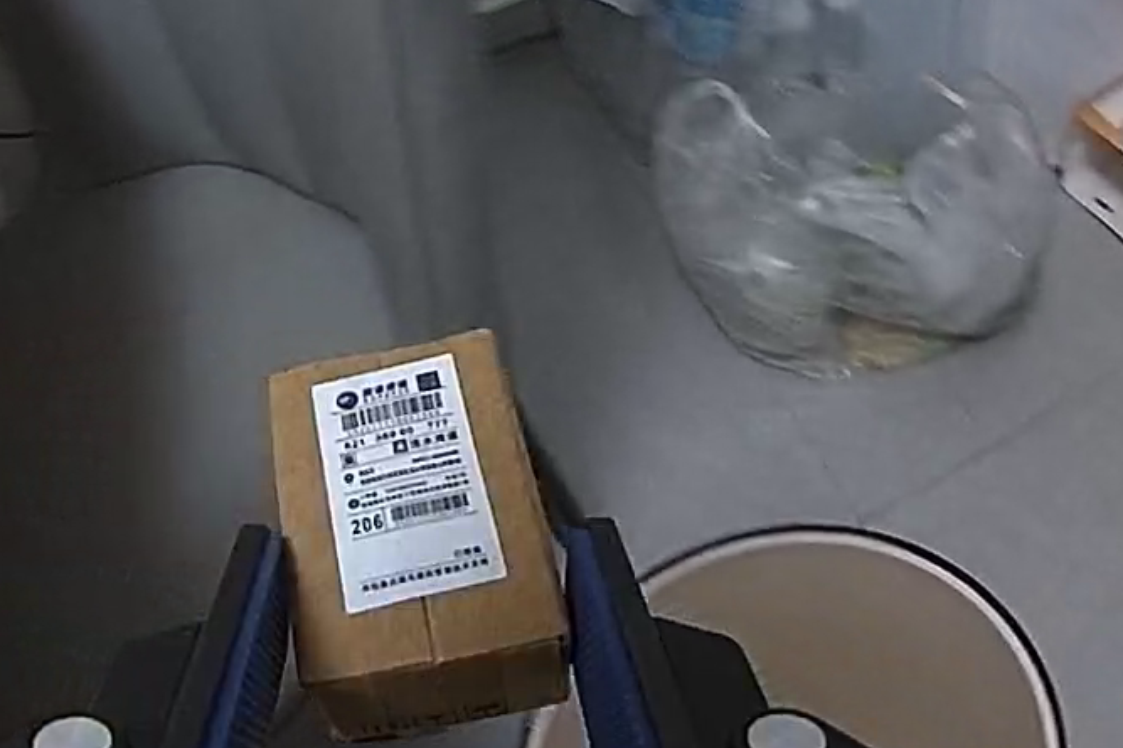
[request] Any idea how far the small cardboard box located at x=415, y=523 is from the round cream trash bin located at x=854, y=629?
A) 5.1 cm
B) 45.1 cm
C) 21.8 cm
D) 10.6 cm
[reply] B)
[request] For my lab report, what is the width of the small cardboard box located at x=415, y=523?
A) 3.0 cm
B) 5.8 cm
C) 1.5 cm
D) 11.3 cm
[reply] A)
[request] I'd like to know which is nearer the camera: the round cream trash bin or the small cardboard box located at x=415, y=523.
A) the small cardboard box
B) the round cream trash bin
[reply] A)
